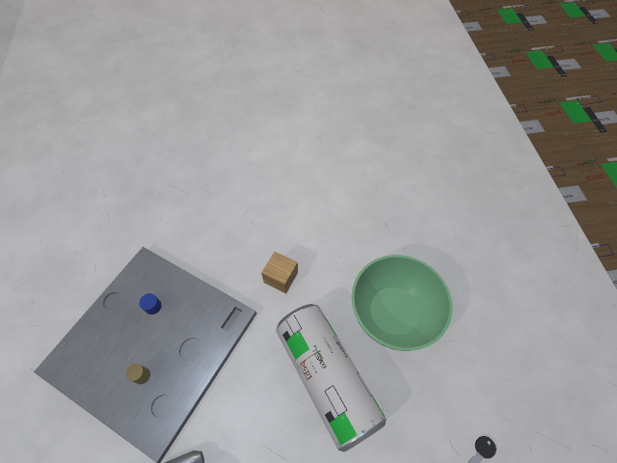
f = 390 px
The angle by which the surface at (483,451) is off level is 2 degrees.
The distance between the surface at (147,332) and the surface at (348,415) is 0.23 m.
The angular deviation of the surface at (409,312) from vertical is 90 degrees.
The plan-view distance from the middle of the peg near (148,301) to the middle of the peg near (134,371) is 0.07 m.
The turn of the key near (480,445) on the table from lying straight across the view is 51 degrees.
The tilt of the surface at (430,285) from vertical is 27 degrees.
